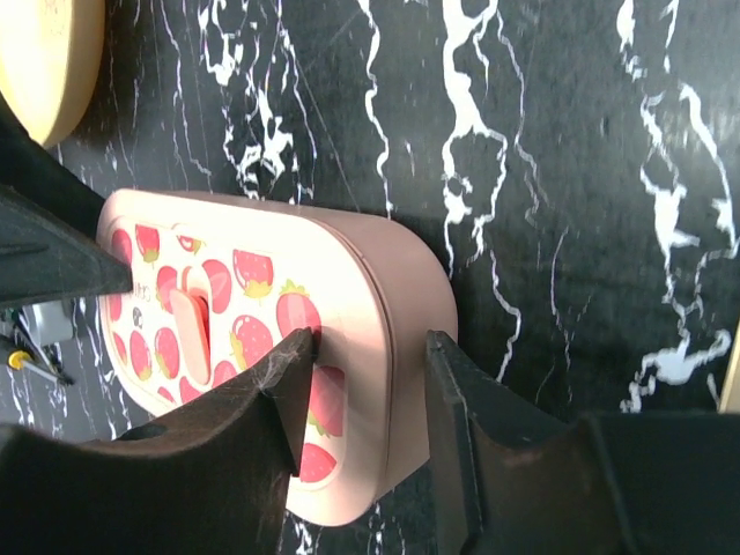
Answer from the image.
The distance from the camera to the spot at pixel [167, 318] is 0.21m.
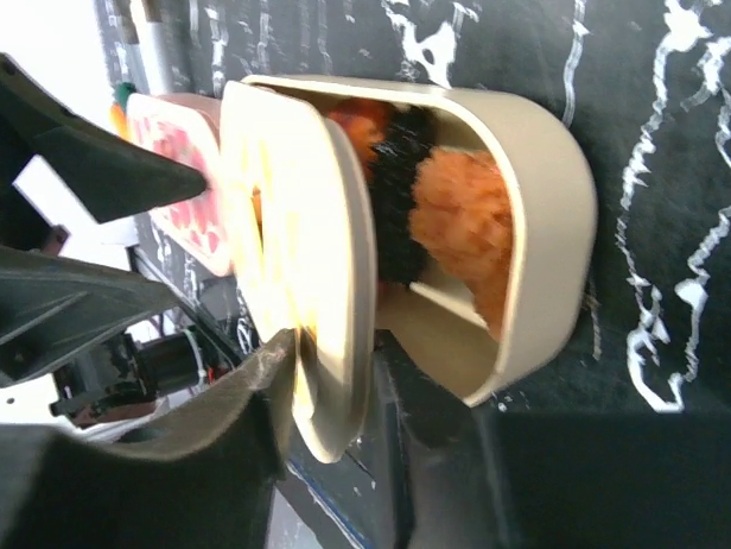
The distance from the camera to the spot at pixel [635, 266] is 0.15m.
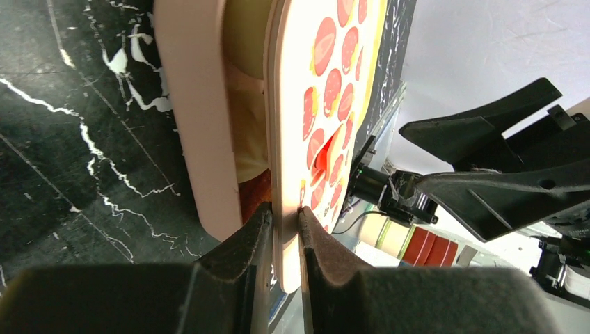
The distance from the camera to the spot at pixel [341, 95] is 0.15m.
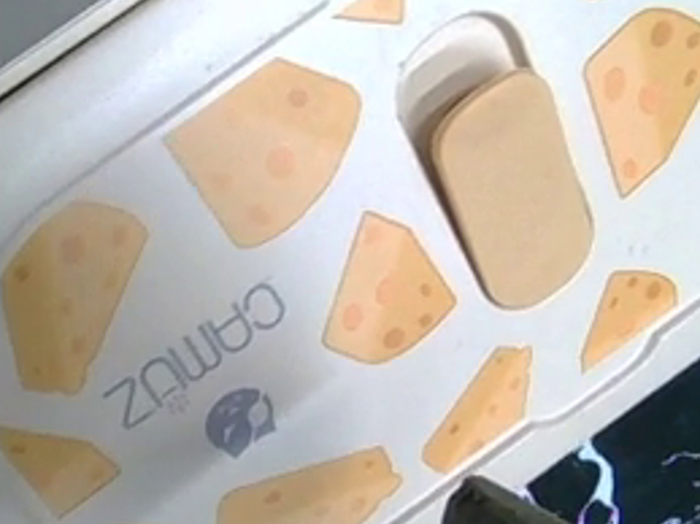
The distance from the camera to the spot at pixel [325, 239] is 0.16m.
